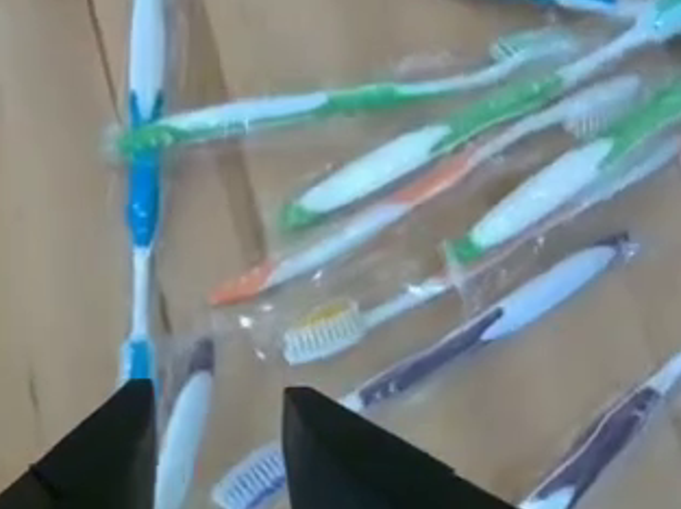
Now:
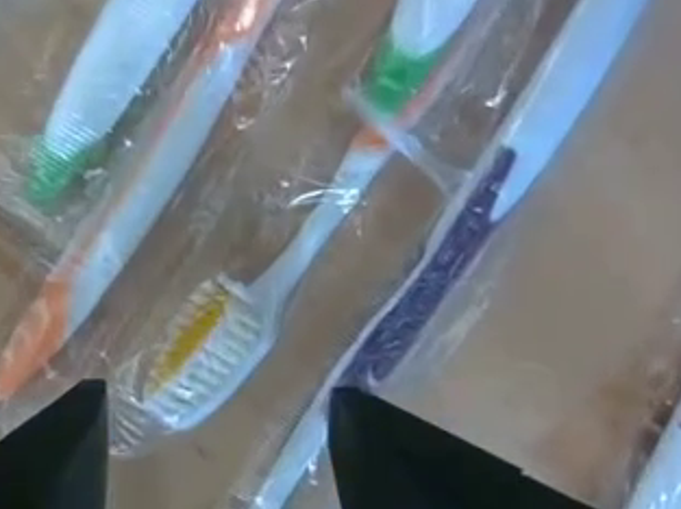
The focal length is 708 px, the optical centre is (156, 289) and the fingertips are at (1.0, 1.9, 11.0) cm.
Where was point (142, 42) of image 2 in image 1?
[361, 185]
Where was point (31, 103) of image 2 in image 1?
[298, 184]
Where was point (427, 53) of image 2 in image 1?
[484, 245]
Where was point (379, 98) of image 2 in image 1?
[456, 256]
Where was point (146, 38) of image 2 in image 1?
[364, 184]
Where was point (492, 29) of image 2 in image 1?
[514, 251]
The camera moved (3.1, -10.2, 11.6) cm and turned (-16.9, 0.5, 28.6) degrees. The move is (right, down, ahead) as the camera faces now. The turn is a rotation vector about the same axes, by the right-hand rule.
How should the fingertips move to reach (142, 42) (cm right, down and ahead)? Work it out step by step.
Match in image 1: (361, 185)
Lens distortion: small
Corrected for the turn = (361, 185) rotated by (16.9, -0.5, -28.6) degrees = (239, -134)
Parallax in y = -134 − 42 = -176 px
Pixels from centre = -134 − 289 = -423 px
Depth = (focal length × move down − pixels from centre × move ahead) ÷ parallax = (708 × (-10.2) − (-423) × 11.6) ÷ (-176) = (-7221.6 − (-4906.8)) ÷ (-176) = -2314.8 ÷ (-176) = 13.2 cm
Right of the camera = (x − centre x) × depth ÷ focal length = (142 − 156) × 13.2 ÷ 708 = -0.3 cm
Down from the camera = (y − centre y) × depth ÷ focal length = (42 − 289) × 13.2 ÷ 708 = -4.6 cm
From the fingertips = (right, down, depth) − fingertips = (-0.3, -4.6, 13.2) − (1.0, 1.9, 11.0) = (-1.3, -6.5, 2.2) cm
Would the fingertips close on that exact spot? no
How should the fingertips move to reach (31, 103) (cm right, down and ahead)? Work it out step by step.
Match in image 1: (298, 184)
Lens distortion: small
Corrected for the turn = (298, 184) rotated by (16.9, -0.5, -28.6) degrees = (177, -99)
Parallax in y = -99 − 103 = -202 px
Pixels from centre = -99 − 289 = -388 px
Depth = (focal length × move down − pixels from centre × move ahead) ÷ parallax = (708 × (-10.2) − (-388) × 11.6) ÷ (-202) = (-7221.6 − (-4500.8)) ÷ (-202) = -2720.8 ÷ (-202) = 13.5 cm
Right of the camera = (x − centre x) × depth ÷ focal length = (31 − 156) × 13.5 ÷ 708 = -2.4 cm
Down from the camera = (y − centre y) × depth ÷ focal length = (103 − 289) × 13.5 ÷ 708 = -3.5 cm
From the fingertips = (right, down, depth) − fingertips = (-2.4, -3.5, 13.5) − (1.0, 1.9, 11.0) = (-3.4, -5.4, 2.5) cm
Would the fingertips close on that exact spot? no
